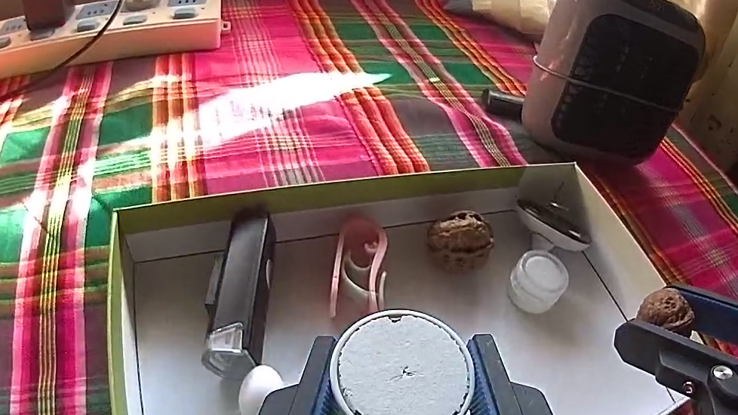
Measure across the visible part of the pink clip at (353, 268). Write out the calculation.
Actual size ≈ 2.1 cm
Endpoints: (334, 266), (383, 271)
Size in the image = √((383 - 334)² + (271 - 266)²) = 49 px
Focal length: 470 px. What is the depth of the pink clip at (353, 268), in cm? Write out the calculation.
Depth = focal length × actual size / size in the image = 470 × 2.1 / 49 = 20.1 cm
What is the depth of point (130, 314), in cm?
16.5
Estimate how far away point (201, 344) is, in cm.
17.2
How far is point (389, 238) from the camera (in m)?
0.231
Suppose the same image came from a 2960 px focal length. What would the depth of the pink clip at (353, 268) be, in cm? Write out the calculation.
Depth = focal length × actual size / size in the image = 2960 × 2.1 / 49 = 126.9 cm
